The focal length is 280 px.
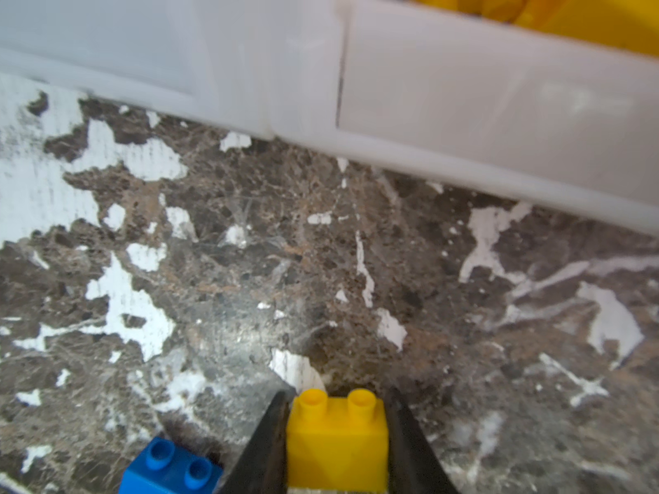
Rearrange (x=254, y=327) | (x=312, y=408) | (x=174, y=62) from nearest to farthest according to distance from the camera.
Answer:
1. (x=174, y=62)
2. (x=312, y=408)
3. (x=254, y=327)

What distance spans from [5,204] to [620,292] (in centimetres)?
22.2

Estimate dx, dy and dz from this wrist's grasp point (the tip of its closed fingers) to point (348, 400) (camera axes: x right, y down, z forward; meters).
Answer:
(0.005, -0.005, -0.007)

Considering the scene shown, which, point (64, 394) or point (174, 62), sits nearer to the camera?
point (174, 62)

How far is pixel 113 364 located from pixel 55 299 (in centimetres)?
3.4

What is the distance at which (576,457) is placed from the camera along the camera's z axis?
0.096m

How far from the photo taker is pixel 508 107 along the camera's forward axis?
4.8 cm

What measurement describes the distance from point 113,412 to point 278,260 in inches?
3.75

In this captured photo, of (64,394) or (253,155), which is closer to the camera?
(253,155)

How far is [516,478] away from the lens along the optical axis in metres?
0.100

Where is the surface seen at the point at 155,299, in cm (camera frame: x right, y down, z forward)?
(-6.7, 1.9, 10.7)

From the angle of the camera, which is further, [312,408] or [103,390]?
[103,390]

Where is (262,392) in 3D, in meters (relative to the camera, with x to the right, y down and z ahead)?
(-0.026, 0.053, 0.107)

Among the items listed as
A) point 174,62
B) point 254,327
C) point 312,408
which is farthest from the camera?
point 254,327

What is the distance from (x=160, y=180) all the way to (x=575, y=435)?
0.170 metres

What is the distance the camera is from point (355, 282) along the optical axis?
3.82 inches

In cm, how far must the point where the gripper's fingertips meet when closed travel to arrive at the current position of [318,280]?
4.0

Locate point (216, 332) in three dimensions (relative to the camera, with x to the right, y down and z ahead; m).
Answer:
(-0.043, 0.030, 0.106)

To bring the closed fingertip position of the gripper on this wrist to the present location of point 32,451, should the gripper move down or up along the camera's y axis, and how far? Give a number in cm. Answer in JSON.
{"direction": "down", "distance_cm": 3.4}

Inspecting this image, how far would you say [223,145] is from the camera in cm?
9.6

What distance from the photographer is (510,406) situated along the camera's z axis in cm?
9.7

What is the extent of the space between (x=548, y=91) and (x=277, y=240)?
7.9 centimetres

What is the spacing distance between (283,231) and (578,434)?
12.3cm

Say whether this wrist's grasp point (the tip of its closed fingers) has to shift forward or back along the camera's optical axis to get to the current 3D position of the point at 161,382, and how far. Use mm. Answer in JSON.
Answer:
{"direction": "forward", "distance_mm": 18}

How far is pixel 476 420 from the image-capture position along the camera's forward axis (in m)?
0.099

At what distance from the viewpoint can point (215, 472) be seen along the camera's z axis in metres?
0.111

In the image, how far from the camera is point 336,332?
10.0 cm
